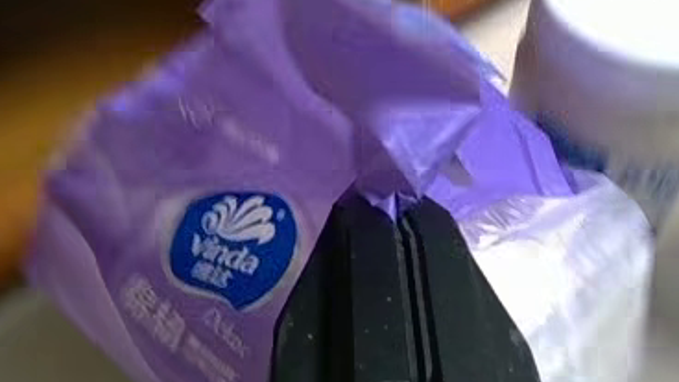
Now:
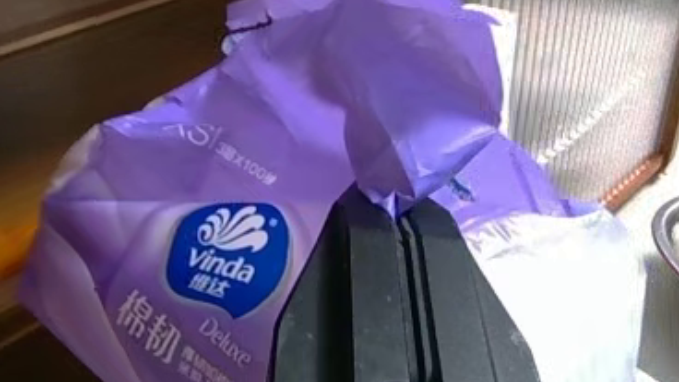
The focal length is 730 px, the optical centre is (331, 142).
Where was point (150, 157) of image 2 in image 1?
moved
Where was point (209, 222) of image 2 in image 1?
moved
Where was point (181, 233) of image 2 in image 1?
moved
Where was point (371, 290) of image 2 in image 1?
on the gripper
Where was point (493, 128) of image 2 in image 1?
moved
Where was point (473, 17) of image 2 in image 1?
moved
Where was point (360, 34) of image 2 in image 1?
moved
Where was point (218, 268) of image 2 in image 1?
moved
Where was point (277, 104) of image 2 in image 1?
moved
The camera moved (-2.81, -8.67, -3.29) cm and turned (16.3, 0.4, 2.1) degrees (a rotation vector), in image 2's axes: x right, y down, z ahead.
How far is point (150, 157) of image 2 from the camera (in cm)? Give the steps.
In image 1: it moved, so can't triangulate
Estimated depth: about 13.5 cm
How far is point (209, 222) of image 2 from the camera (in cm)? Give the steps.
In image 1: it moved, so can't triangulate
Estimated depth: about 12.4 cm
